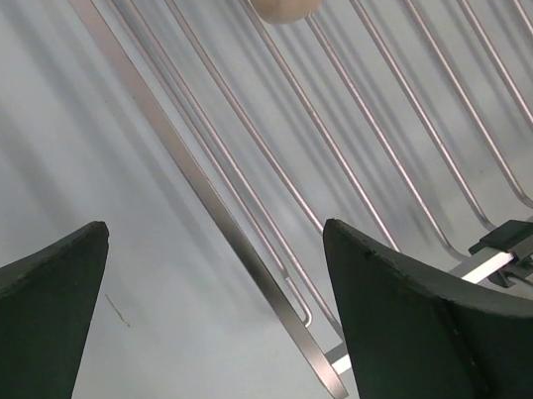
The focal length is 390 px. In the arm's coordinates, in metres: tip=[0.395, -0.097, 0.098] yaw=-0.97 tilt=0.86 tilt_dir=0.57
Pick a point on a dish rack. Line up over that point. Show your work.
Dish rack: pixel (373, 107)
Where the gripper would land: (211, 204)
Offset right in the picture ≈ 0.098 m
Offset up in the picture ≈ 0.058 m
Picture right, in the arm's axes = (cos(yaw), sin(yaw)) = (cos(-0.97), sin(-0.97)) = (0.565, -0.825)
Picture up, in the arm's axes = (-sin(yaw), cos(yaw)) = (0.825, 0.565)
Move = offset right × picture right + offset up × picture up = 0.098 × (0.565, -0.825) + 0.058 × (0.825, 0.565) = (0.103, -0.048) m
New position = tip + move = (0.395, -0.097) + (0.103, -0.048) = (0.498, -0.145) m
Length of the move = √(0.103² + (-0.048)²) = 0.114 m
Lined up before the move (within 0.02 m)? 0.114 ≥ 0.02, so no
